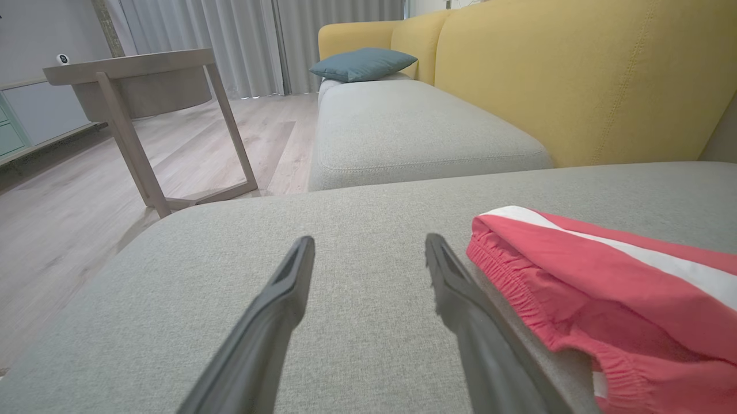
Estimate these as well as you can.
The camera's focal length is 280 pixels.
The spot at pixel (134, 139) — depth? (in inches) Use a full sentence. Seen from the camera, the spot at pixel (134, 139) lies at a depth of 29.5 inches.
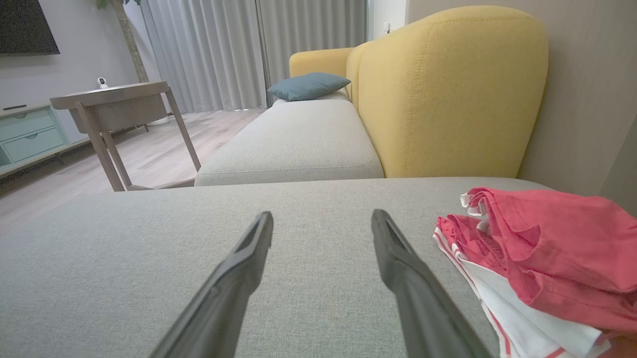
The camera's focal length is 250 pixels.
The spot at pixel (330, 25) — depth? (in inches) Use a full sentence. Seen from the camera, the spot at pixel (330, 25) lies at a depth of 125.6 inches.
